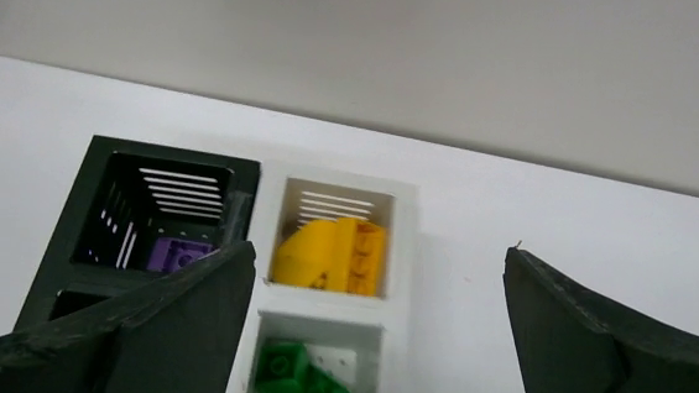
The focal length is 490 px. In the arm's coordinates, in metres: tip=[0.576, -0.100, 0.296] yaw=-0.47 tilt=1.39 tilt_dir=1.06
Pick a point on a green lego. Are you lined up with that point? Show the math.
Green lego: pixel (281, 370)
Spot straight below the gripper: (316, 377)
Error right in the picture ≈ -0.025 m
Error up in the picture ≈ 0.003 m
Picture right, in the arm's axes = (cos(yaw), sin(yaw)) = (cos(-0.47), sin(-0.47)) = (0.892, -0.453)
Picture up, in the arm's axes = (-sin(yaw), cos(yaw)) = (0.453, 0.892)
Move = error right · picture right + error up · picture up = -0.025 · (0.892, -0.453) + 0.003 · (0.453, 0.892) = (-0.021, 0.014) m
New position = tip + move = (0.576, -0.100) + (-0.021, 0.014) = (0.555, -0.086) m
Length of the move = √((-0.021)² + 0.014²) = 0.025 m
Lined up (within 0.02 m)? 0.025 ≥ 0.02, so no
